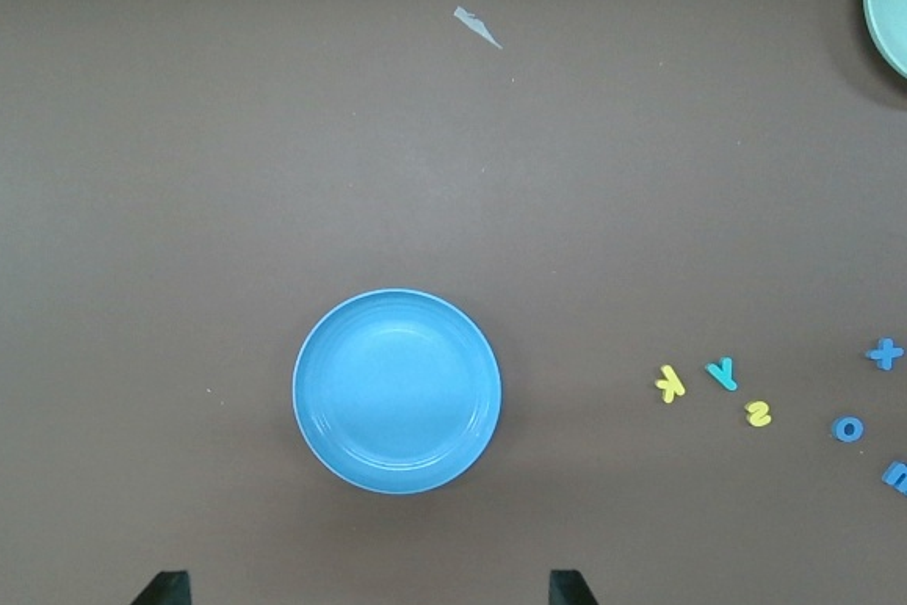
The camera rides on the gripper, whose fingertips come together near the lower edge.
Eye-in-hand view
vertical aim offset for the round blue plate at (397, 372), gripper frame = 8 millimetres up
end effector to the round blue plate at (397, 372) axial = 430 millimetres
